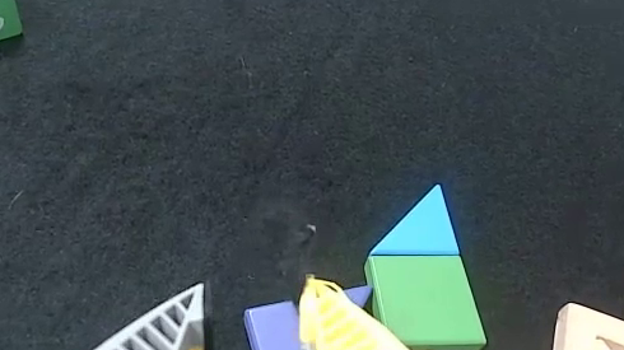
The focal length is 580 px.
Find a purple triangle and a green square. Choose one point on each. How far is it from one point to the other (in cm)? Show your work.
Purple triangle: pixel (273, 326), depth ≈ 18.9 cm
Green square: pixel (423, 294), depth ≈ 19.9 cm
Gap in the image plane ≈ 5.3 cm
Depth gap = 19.9 - 18.9 = 1.0 cm
Total distance = √(gap in the image plane² + depth gap²) = √(5.3² + 1.0²) = 5.4 cm
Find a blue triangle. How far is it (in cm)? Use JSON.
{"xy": [423, 232], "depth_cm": 21.5}
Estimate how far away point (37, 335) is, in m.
0.191
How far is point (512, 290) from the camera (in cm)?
21.2
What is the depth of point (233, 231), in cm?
21.9
